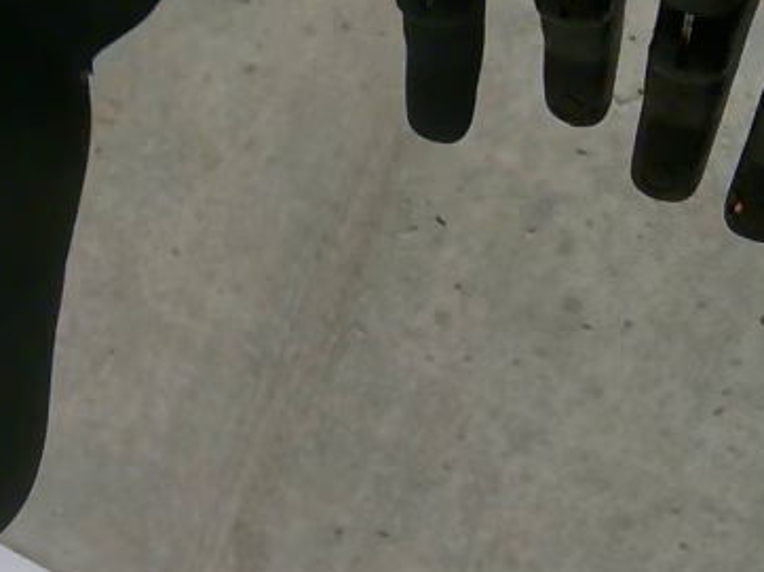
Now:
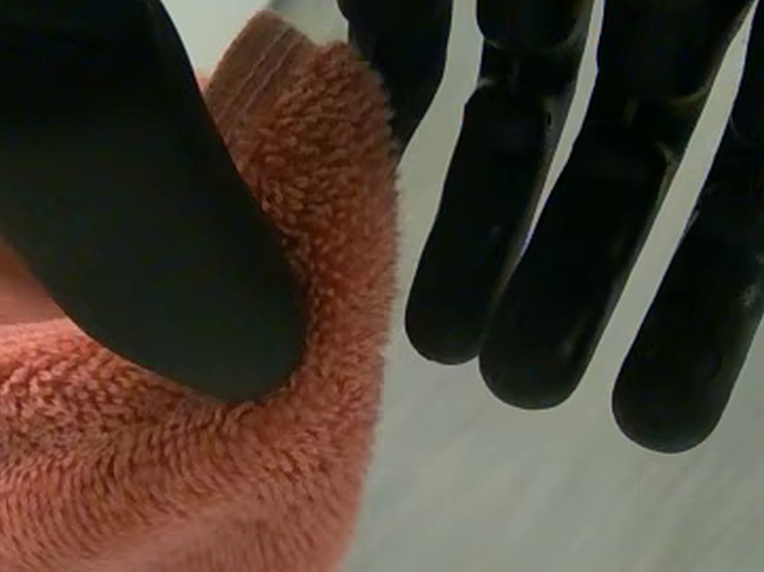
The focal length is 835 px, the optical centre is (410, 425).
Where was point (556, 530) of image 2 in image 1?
[136, 508]
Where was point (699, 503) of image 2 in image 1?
[247, 474]
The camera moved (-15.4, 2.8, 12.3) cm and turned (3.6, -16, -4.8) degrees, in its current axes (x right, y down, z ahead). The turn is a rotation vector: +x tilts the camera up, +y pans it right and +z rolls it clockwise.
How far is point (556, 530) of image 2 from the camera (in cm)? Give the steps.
Match in image 1: (136, 508)
Lens distortion: small
Without the rotation = (136, 508) rotated by (-3.6, 16, 4.8) degrees = (369, 543)
Disparity in x = 369 - 556 = -187 px
Pixels from centre = 369 - 410 = -41 px
Depth = (focal length * move right - pixels from centre * move ahead) / disparity = (835 * (-15.4) - (-41) * 12.3) / (-187) = (-12859 - (-504.3)) / (-187) = -12354.7 / (-187) = 66.1 cm
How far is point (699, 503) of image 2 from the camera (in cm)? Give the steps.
Match in image 1: (247, 474)
Lens distortion: small
Without the rotation = (247, 474) rotated by (-3.6, 16, 4.8) degrees = (476, 522)
Disparity in x = 476 - 699 = -223 px
Pixels from centre = 476 - 410 = 66 px
Depth = (focal length * move right - pixels from centre * move ahead) / disparity = (835 * (-15.4) - 66 * 12.3) / (-223) = (-12859 - 811.8) / (-223) = -13670.8 / (-223) = 61.3 cm
